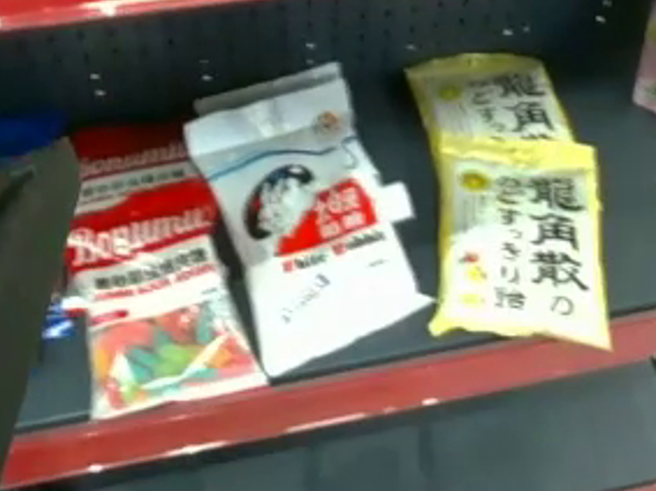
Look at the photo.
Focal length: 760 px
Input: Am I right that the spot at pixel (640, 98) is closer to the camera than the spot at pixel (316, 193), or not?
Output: No.
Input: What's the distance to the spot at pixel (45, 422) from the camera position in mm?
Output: 552
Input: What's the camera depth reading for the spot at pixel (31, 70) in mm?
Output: 640
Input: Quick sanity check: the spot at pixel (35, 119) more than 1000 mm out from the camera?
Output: No.
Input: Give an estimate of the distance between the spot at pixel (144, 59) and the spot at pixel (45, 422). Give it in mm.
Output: 309
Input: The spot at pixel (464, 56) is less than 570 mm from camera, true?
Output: No.
